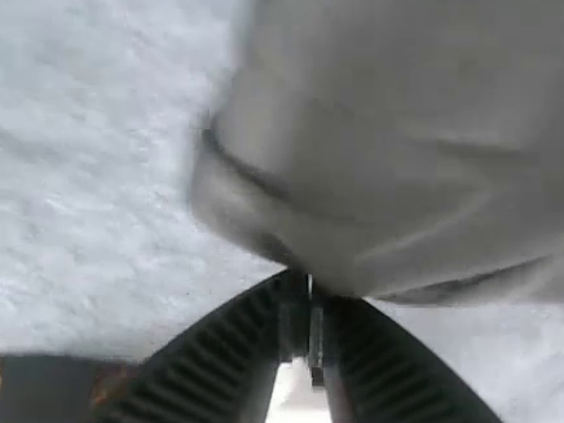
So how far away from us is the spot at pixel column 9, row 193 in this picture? About 168 millimeters.
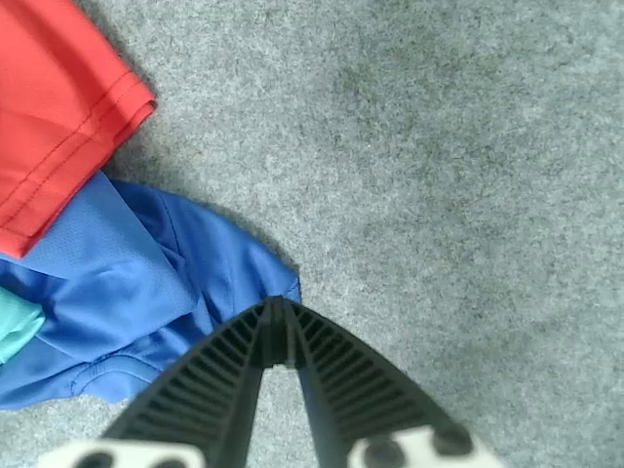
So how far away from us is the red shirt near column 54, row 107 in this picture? About 204 millimeters.
